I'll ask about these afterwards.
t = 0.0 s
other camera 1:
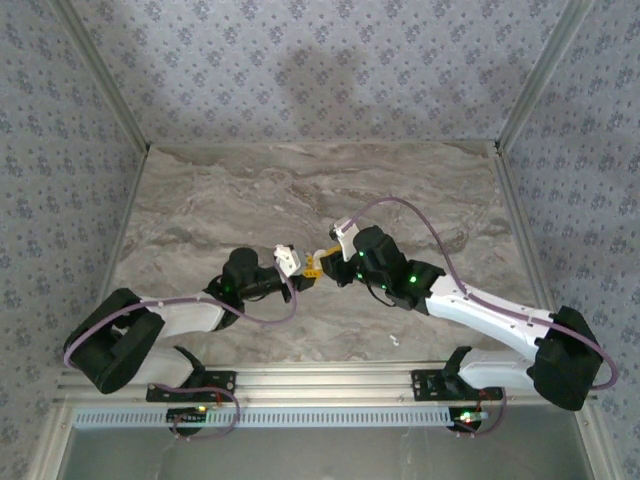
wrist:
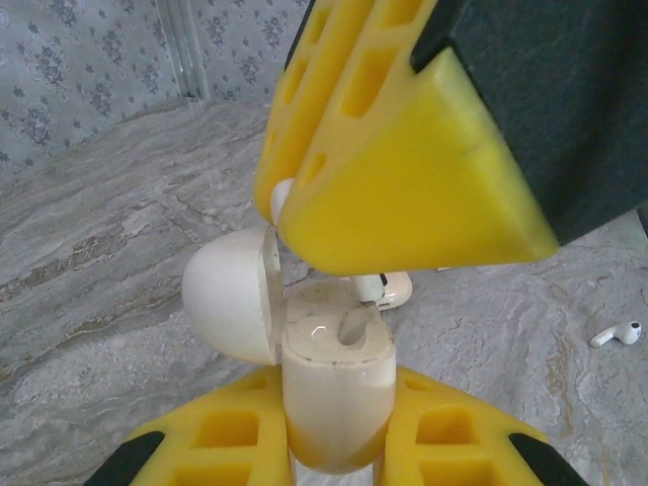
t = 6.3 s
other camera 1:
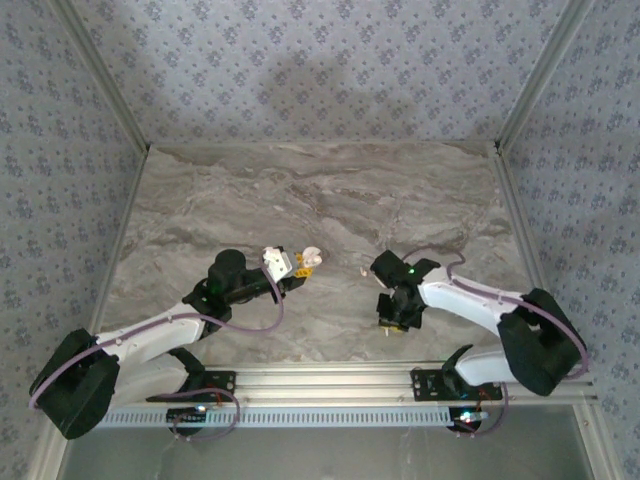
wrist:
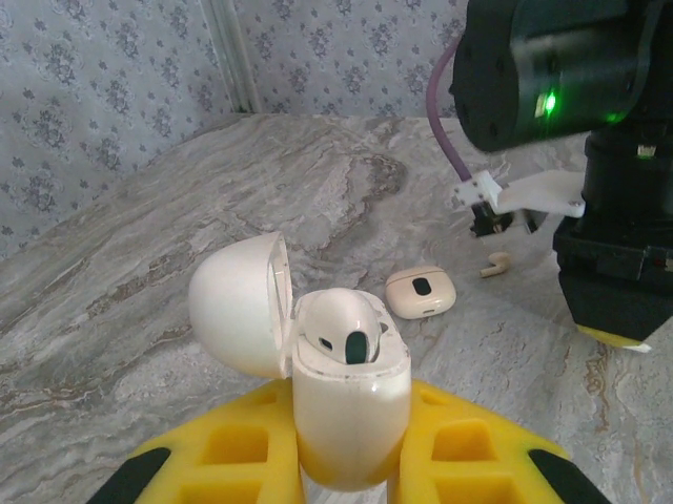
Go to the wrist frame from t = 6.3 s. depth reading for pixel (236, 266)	7 centimetres.
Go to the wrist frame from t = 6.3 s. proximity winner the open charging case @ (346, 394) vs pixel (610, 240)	The open charging case @ (346, 394).
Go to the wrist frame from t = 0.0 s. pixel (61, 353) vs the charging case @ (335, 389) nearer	The charging case @ (335, 389).
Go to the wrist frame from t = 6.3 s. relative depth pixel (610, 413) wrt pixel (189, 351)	-9 centimetres.
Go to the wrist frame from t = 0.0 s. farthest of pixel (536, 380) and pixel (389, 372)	Pixel (536, 380).
